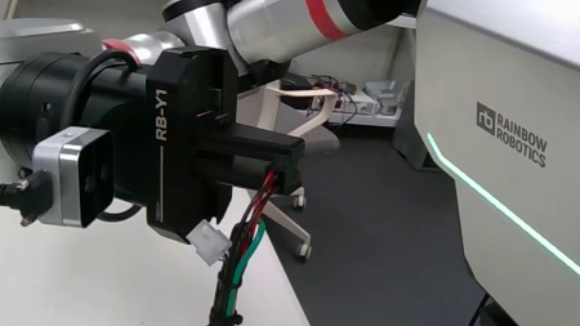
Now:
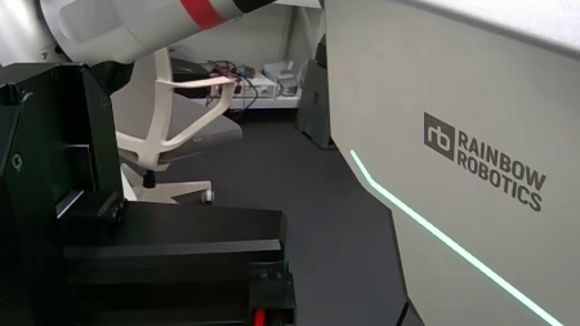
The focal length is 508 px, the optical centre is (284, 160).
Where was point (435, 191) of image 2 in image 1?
[482, 160]
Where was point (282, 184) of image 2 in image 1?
[372, 199]
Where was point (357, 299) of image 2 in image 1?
[436, 318]
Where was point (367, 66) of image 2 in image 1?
[442, 69]
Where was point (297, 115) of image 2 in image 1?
[394, 134]
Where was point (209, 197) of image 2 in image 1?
[301, 202]
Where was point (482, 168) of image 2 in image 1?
[511, 139]
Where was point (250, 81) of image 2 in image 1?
[351, 97]
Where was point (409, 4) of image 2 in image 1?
[470, 28]
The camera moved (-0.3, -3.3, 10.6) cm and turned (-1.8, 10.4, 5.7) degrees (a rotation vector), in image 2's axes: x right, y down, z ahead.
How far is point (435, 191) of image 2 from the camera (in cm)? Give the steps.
Same point in image 1: (482, 160)
Lens distortion: small
Corrected for the turn = (482, 160) rotated by (1.8, -10.4, -5.7) degrees = (380, 130)
Parallax in y = 130 - 191 = -61 px
Pixels from centre = 130 - 160 = -30 px
Depth = (focal length · move down - pixels from centre · move ahead) / parallax = (508 · (-3.3) - (-30) · 10.6) / (-61) = (-1676.4 - (-318)) / (-61) = -1358.4 / (-61) = 22.3 cm
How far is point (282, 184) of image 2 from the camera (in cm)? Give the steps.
Same point in image 1: (372, 199)
Lens distortion: small
Corrected for the turn = (372, 199) rotated by (1.8, -10.4, -5.7) degrees = (282, 178)
Parallax in y = 178 - 184 = -6 px, too small to triangulate
Depth by eye ≈ 282.9 cm
